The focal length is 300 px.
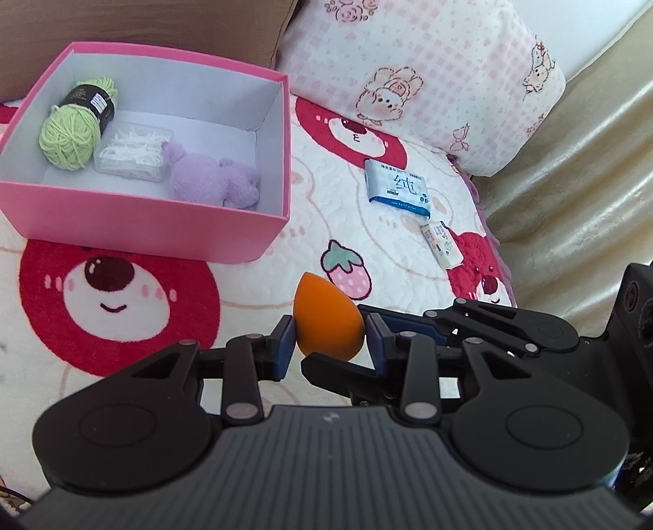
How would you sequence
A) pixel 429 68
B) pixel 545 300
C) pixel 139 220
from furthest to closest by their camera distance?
pixel 545 300, pixel 429 68, pixel 139 220

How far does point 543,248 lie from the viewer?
0.692m

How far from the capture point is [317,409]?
6.1cm

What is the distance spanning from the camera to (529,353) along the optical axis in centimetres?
12.7

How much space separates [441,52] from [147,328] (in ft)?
1.876

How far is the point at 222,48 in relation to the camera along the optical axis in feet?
1.058

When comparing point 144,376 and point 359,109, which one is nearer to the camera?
point 144,376

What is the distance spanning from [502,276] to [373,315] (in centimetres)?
50.1

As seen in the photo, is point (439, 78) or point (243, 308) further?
point (439, 78)

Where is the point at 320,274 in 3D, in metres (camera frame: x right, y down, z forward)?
(-0.009, 0.027, 0.358)

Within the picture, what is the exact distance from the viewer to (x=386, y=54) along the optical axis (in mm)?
408

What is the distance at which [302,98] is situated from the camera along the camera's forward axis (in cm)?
47.5

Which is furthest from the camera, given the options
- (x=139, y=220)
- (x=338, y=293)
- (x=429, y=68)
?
(x=429, y=68)

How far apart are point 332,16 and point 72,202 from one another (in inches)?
15.97

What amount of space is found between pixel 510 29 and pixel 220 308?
0.640 metres

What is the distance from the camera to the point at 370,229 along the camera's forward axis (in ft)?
1.393

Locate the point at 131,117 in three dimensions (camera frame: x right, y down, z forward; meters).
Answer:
(-0.258, -0.175, 0.308)

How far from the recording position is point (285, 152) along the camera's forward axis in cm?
27.6

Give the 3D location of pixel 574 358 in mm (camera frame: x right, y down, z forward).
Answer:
(132, 57, 116)

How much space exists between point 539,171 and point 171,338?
941 millimetres

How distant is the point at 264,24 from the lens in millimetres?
320

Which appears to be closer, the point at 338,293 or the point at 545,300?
the point at 338,293

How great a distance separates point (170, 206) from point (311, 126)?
317 millimetres
